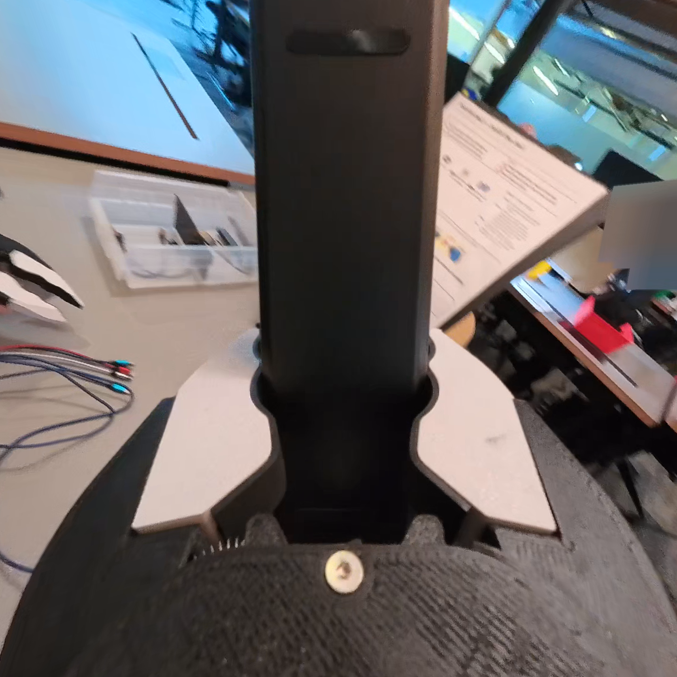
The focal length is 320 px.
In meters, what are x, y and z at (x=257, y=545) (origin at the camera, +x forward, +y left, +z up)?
(0.055, 0.014, -0.037)

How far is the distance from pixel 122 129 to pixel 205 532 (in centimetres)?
109.6

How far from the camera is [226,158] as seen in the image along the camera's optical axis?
99.0 cm

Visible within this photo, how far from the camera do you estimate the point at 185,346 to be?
55.0 centimetres

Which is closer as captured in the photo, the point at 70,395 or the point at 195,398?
the point at 195,398

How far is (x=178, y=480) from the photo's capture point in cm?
6.7

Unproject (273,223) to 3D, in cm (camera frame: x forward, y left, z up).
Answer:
(8.2, 1.6, 2.9)

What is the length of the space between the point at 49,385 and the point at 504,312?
1804 mm

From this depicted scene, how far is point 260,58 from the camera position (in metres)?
0.07

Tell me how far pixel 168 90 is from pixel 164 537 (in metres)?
1.51

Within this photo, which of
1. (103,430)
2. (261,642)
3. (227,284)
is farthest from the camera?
(227,284)

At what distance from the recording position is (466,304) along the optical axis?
0.45 metres

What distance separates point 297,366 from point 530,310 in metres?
1.60

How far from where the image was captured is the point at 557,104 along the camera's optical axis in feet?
15.96

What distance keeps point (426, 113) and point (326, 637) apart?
0.332ft

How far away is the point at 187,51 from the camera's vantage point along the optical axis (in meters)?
3.50

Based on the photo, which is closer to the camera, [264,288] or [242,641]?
[242,641]

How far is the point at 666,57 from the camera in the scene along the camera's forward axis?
4.25 meters

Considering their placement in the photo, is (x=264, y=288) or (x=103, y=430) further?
(x=103, y=430)

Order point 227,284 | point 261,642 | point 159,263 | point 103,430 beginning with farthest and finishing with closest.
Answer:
point 227,284 → point 159,263 → point 103,430 → point 261,642

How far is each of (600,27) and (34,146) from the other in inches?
285.36

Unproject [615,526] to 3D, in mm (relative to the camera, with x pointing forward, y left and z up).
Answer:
(58, -52, -36)

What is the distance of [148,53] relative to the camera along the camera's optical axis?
4.277ft
